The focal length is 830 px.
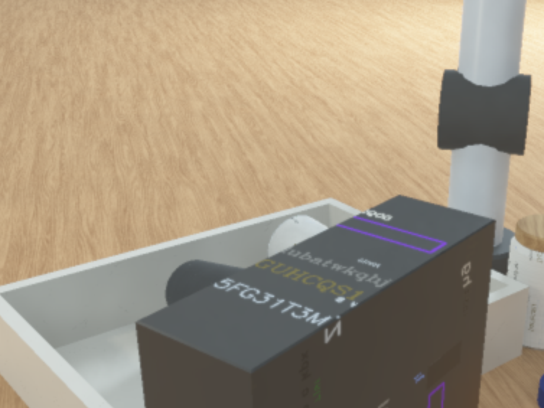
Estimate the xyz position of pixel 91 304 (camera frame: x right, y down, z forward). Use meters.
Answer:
(-0.173, 0.099, 0.826)

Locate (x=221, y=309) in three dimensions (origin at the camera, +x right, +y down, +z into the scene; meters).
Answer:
(-0.020, 0.042, 0.329)

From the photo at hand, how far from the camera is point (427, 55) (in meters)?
2.193

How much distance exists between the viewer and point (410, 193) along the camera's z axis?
1209 mm

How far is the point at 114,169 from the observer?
1.333 m

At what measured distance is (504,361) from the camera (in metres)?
0.763

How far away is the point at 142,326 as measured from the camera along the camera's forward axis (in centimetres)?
32.0

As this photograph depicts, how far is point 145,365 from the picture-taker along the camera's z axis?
327 millimetres

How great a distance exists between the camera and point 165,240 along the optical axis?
3.500 feet

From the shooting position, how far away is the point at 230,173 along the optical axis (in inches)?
51.41

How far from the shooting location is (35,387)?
2.285 feet

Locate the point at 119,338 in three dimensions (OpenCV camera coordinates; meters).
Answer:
(-0.149, 0.132, 0.831)
